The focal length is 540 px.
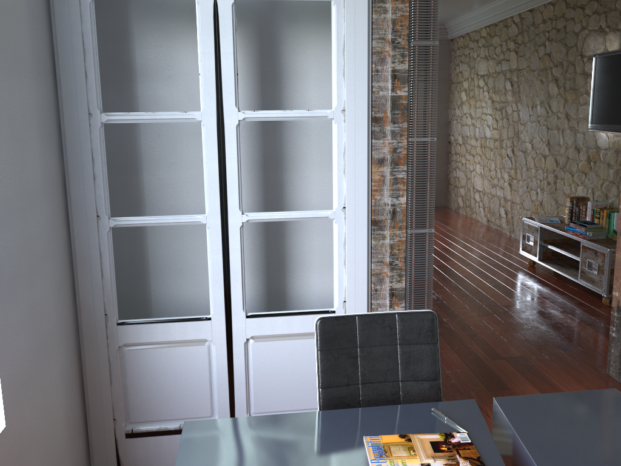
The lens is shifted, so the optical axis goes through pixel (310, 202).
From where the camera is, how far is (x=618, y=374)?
3186mm

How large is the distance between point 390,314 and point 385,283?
55cm

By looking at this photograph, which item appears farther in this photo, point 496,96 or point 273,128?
point 496,96

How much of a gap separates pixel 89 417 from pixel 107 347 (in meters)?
0.34

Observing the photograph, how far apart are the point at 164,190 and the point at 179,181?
0.09 metres

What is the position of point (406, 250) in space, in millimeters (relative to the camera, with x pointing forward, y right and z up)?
(2392, 428, -211)

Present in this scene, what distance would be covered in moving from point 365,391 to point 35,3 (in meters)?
1.81

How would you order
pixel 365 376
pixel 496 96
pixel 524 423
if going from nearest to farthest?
pixel 524 423 < pixel 365 376 < pixel 496 96

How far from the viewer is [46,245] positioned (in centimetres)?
199

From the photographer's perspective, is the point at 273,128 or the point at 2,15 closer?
the point at 2,15

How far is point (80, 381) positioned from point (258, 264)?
0.94 m

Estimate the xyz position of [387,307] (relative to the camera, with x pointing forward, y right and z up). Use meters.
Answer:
(2.42, 0.35, -0.47)

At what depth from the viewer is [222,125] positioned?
2.22 metres

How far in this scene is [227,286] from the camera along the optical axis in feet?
7.65

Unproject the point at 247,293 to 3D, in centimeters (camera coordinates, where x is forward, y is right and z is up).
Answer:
(271, -32, -46)

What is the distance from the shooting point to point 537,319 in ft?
13.7

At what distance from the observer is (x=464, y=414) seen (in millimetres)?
1686

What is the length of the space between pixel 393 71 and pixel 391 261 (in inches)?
32.4

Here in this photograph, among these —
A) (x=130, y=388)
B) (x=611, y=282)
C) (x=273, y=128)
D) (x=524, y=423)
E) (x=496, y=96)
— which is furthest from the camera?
(x=496, y=96)

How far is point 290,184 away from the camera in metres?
2.65

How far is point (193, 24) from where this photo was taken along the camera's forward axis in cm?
248

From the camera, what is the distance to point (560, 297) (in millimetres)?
4659

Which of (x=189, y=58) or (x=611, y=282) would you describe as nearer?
(x=189, y=58)
